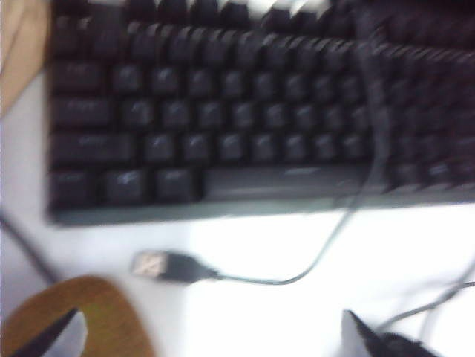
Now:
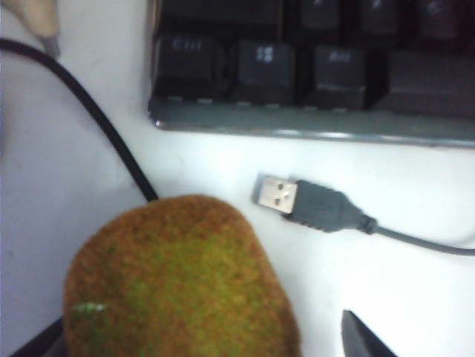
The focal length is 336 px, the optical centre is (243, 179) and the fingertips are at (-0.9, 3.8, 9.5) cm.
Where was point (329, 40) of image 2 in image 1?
[167, 164]
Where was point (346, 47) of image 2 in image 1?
[179, 168]
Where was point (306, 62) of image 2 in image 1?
[153, 178]
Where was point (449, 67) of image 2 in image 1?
[240, 174]
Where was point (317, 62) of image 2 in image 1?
[159, 179]
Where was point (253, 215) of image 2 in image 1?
[132, 281]
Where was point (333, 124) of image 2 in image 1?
[180, 212]
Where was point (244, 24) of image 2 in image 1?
[108, 161]
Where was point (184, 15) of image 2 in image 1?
[67, 160]
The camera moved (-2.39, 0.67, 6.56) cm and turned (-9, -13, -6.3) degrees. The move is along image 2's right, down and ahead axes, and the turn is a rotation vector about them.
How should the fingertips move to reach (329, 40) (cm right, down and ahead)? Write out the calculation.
Match in image 1: (167, 164)
Lens distortion: small
Corrected for the turn = (167, 164) rotated by (9, 13, 6.3) degrees = (249, 107)
Parallax in x = 249 − 329 = -80 px
Pixels from centre = 249 − 243 = 6 px
Depth = (focal length × move right − pixels from centre × move ahead) ÷ parallax = (336 × (-2.39) − 6 × 6.56) ÷ (-80) = (-803.04 − 39.36) ÷ (-80) = -842.4 ÷ (-80) = 10.5 cm
Right of the camera = (x − centre x) × depth ÷ focal length = (329 − 243) × 10.5 ÷ 336 = 2.7 cm
Down from the camera = (y − centre y) × depth ÷ focal length = (40 − 179) × 10.5 ÷ 336 = -4.3 cm
From the fingertips = (right, down, depth) − fingertips = (2.7, -4.3, 10.5) − (-0.9, 3.8, 9.5) = (3.6, -8.1, 1.0) cm
Between the fingers? no
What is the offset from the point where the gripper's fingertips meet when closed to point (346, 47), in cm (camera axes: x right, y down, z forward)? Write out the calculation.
Match in image 1: (179, 168)
Lens distortion: small
Corrected for the turn = (179, 168) rotated by (9, 13, 6.3) degrees = (260, 112)
Parallax in x = 260 − 346 = -86 px
Pixels from centre = 260 − 243 = 17 px
Depth = (focal length × move right − pixels from centre × move ahead) ÷ parallax = (336 × (-2.39) − 17 × 6.56) ÷ (-86) = (-803.04 − 111.52) ÷ (-86) = -914.56 ÷ (-86) = 10.6 cm
Right of the camera = (x − centre x) × depth ÷ focal length = (346 − 243) × 10.6 ÷ 336 = 3.2 cm
Down from the camera = (y − centre y) × depth ÷ focal length = (47 − 179) × 10.6 ÷ 336 = -4.2 cm
From the fingertips = (right, down, depth) − fingertips = (3.2, -4.2, 10.6) − (-0.9, 3.8, 9.5) = (4.1, -8.0, 1.1) cm
Between the fingers? no
